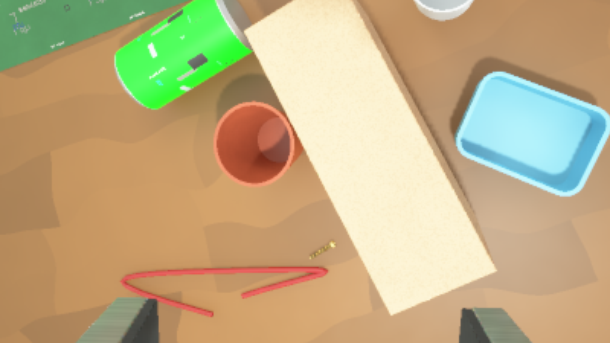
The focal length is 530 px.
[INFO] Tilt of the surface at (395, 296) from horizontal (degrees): 0
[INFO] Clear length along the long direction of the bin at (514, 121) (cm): 9.5
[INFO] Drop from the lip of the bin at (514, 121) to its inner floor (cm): 3.8
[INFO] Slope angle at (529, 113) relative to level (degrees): 0
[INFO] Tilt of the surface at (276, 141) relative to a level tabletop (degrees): 0
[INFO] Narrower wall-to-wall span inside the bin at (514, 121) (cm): 6.7
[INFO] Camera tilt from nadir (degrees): 15
